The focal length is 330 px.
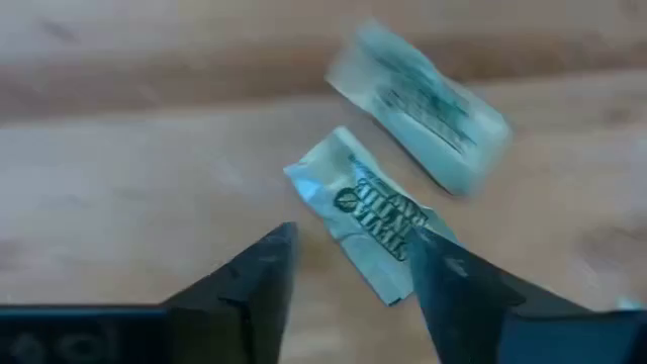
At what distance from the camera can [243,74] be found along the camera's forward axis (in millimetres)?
98

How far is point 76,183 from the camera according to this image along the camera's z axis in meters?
0.097

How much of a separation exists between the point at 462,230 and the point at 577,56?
0.070 metres

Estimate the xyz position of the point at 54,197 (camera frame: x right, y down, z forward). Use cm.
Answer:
(-8.1, 0.4, 9.6)

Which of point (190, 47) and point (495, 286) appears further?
point (190, 47)

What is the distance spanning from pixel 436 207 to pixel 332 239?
0.037m

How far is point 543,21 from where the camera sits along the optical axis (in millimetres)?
106

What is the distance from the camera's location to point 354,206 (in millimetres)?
105

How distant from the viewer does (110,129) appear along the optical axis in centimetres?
9.6

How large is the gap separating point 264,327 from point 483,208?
8.3 cm

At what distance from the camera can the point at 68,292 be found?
101 millimetres

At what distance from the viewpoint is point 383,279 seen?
0.110 m

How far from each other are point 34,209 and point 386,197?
10.6 centimetres

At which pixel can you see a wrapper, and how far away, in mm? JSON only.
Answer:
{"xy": [382, 214], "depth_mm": 105}

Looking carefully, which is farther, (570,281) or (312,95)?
(570,281)

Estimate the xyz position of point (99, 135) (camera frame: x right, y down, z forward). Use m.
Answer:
(-0.067, -0.014, 0.095)

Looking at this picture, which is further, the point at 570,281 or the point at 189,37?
the point at 570,281

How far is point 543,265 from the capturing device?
0.120 m
